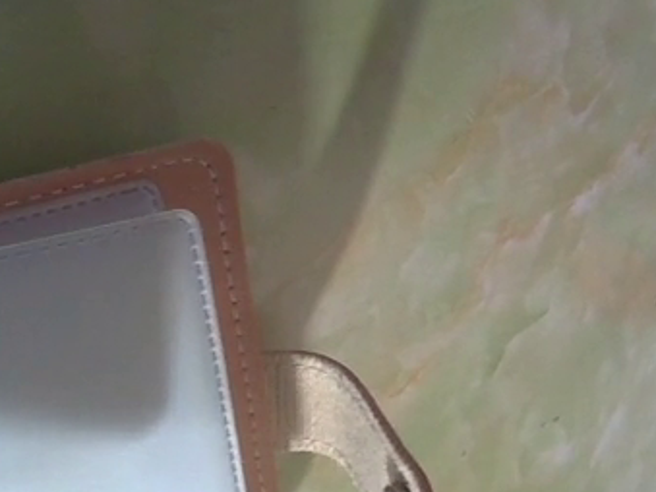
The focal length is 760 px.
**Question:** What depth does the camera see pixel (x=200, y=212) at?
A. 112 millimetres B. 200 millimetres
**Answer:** A.

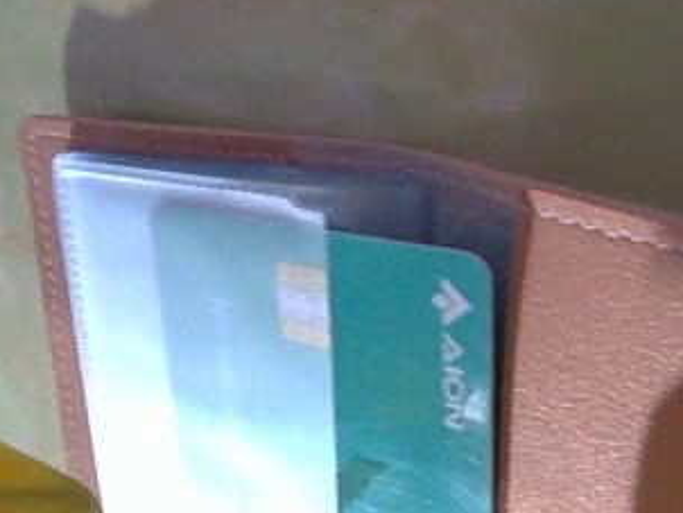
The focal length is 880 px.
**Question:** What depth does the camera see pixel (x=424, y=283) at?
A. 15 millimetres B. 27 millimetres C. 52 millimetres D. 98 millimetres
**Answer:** D.

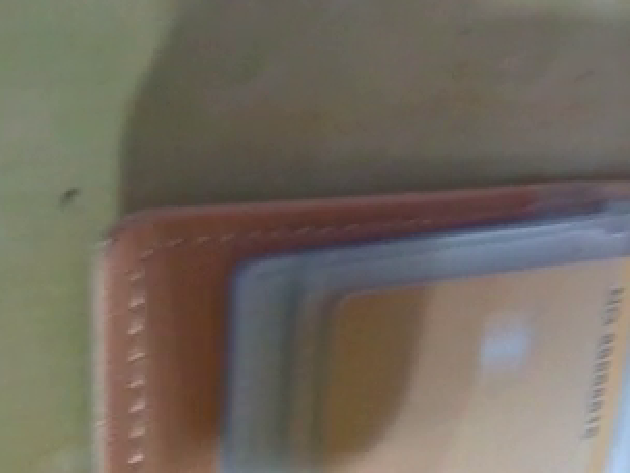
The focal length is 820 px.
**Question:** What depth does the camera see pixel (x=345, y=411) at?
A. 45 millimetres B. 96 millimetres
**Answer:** B.

